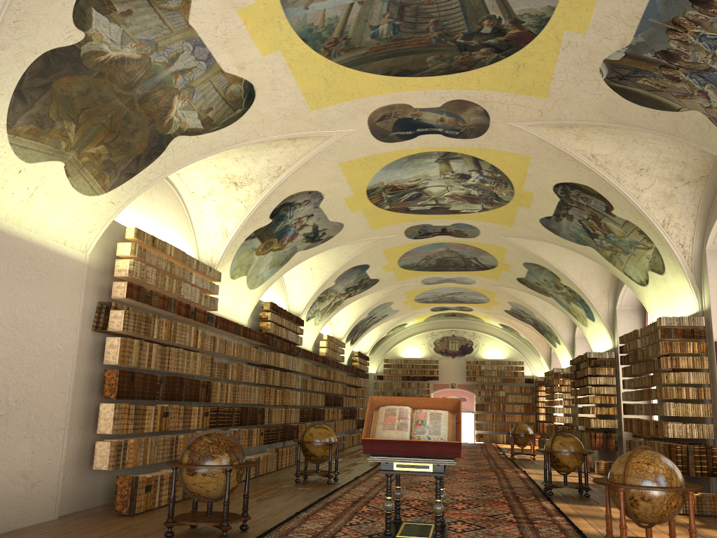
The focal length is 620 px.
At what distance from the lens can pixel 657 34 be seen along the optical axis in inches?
323

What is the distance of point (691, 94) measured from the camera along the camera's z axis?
8.91 metres

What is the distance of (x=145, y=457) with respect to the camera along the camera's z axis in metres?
11.1

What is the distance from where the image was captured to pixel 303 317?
2290cm

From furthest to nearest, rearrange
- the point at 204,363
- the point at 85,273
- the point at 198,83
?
the point at 204,363, the point at 85,273, the point at 198,83

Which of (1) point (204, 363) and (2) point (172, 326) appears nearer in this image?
(2) point (172, 326)

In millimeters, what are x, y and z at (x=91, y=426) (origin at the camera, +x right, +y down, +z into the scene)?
(-4558, 2482, 10594)

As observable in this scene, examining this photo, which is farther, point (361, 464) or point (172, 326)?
point (361, 464)

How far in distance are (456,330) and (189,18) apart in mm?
32361

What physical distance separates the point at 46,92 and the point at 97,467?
5.83 metres

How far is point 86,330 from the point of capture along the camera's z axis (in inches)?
412

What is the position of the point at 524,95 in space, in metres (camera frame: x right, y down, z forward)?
(2.94, -3.28, 10.96)

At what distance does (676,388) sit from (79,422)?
36.8 feet

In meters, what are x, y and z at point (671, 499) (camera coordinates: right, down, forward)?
(3.77, 2.63, 7.48)

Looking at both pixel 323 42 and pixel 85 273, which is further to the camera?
pixel 85 273

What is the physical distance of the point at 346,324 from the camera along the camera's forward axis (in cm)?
2981

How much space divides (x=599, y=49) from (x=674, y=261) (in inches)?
242

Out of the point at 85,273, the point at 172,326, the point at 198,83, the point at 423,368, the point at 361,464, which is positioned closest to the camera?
the point at 198,83

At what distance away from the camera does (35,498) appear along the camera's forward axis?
357 inches

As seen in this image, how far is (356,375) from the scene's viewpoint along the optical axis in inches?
1314

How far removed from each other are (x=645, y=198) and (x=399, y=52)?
6.25 metres

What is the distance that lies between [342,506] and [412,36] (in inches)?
324

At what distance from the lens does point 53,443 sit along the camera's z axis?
9.48m
